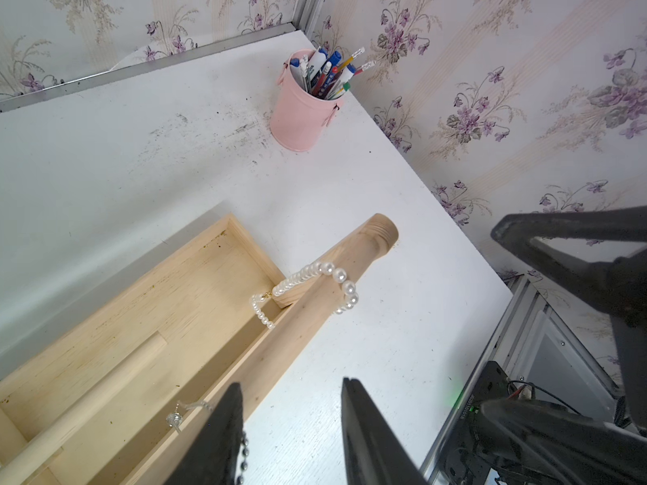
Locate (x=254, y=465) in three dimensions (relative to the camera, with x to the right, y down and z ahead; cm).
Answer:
(-8.3, 24.6, 31.7)

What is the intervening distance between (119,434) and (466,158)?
0.697 metres

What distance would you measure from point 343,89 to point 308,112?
0.059 metres

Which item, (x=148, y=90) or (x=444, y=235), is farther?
(x=444, y=235)

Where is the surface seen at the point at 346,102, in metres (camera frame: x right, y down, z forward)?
(0.046, -0.282, 0.587)

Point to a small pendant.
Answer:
[173,420]

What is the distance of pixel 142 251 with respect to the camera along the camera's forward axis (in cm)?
33.5

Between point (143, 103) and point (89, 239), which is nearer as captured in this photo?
point (89, 239)

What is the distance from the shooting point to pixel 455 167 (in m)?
0.614

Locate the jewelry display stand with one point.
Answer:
[123, 357]

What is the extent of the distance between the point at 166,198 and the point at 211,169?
0.080 m

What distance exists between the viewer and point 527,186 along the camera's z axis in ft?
1.801

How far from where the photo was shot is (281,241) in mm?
422

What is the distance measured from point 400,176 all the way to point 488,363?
0.358 meters

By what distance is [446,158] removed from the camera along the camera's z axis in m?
0.616

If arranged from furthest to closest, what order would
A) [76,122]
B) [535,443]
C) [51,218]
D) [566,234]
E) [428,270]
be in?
[428,270], [76,122], [51,218], [566,234], [535,443]

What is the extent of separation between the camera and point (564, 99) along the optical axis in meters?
0.457

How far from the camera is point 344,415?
9.0cm

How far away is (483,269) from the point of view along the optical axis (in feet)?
1.942

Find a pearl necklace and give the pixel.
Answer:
(334,271)
